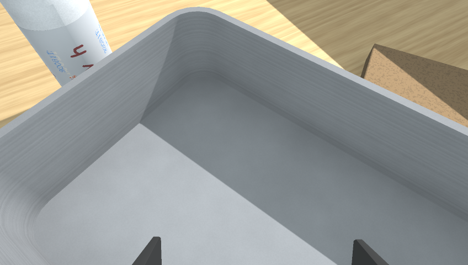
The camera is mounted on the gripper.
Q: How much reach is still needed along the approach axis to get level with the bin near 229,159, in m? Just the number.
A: 0.107
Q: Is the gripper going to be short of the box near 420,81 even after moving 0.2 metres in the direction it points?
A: nope
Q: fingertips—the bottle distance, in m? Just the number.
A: 0.172
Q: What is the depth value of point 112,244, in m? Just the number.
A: 0.183
